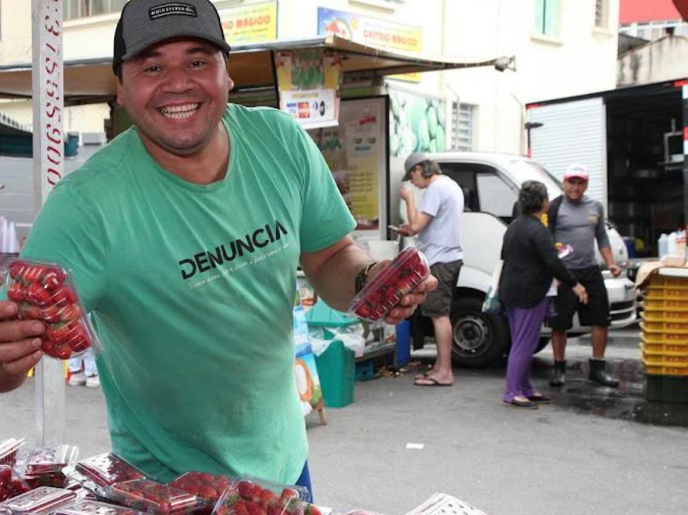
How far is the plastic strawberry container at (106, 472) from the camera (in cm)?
250.4
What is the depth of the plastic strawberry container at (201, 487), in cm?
238.3
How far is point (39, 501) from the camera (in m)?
2.307
